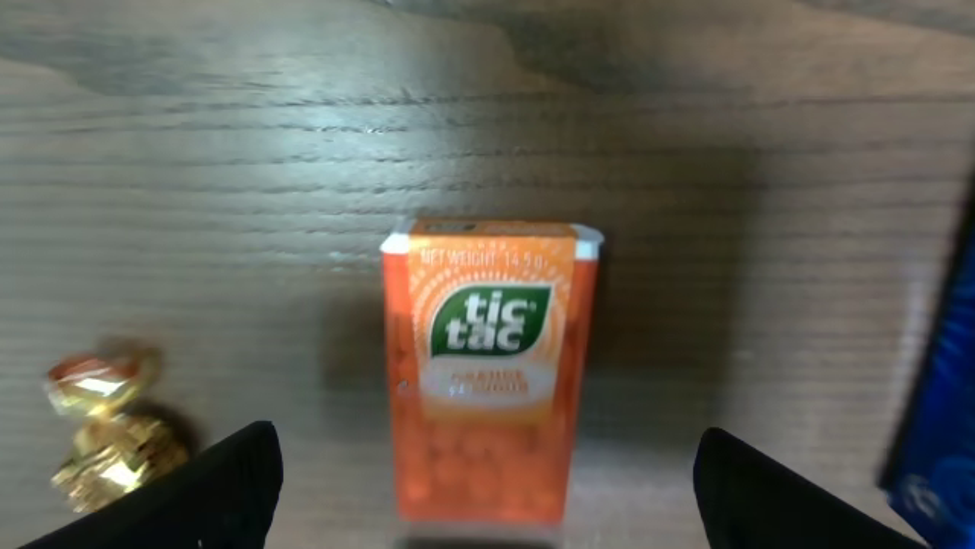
**Turning the photo upside down by flipping it top to bottom, on which side would the gold-wrapped candy at (x=127, y=450) appear, right or left? Format: JSON**
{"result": "left"}

**Judging by the camera image, is 'the gripper is not to the left of the gold-wrapped candy at (x=127, y=450)' false or true? Format: JSON**
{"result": "true"}

